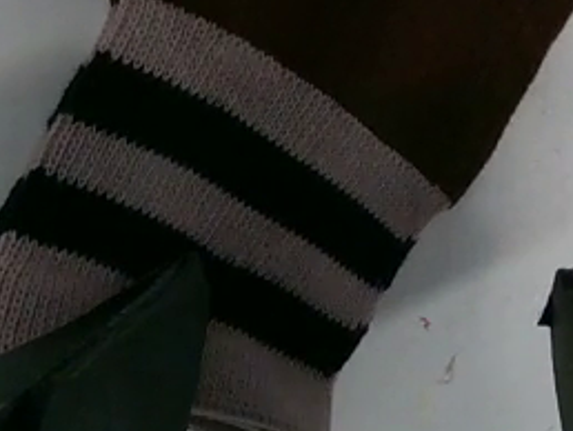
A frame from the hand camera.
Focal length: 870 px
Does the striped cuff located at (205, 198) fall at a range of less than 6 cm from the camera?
no
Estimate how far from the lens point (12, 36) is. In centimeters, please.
13.7 cm
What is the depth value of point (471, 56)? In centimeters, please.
16.3 cm
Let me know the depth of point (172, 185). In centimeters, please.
14.8 cm
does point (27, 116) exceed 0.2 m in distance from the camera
no
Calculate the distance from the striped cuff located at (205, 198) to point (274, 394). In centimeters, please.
4.0 cm
